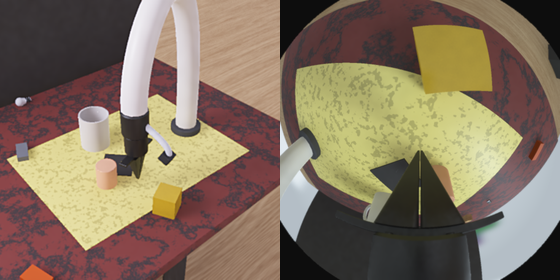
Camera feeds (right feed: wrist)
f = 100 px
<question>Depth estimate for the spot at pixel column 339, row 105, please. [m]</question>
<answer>In camera coordinates, the spot at pixel column 339, row 105 has a depth of 0.114m.</answer>
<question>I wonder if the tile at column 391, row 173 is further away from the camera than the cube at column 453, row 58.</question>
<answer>yep</answer>
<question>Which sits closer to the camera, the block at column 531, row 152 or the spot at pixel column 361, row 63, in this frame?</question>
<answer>In this photo, of the block at column 531, row 152 and the spot at pixel column 361, row 63, the one closer to the camera is the spot at pixel column 361, row 63.</answer>
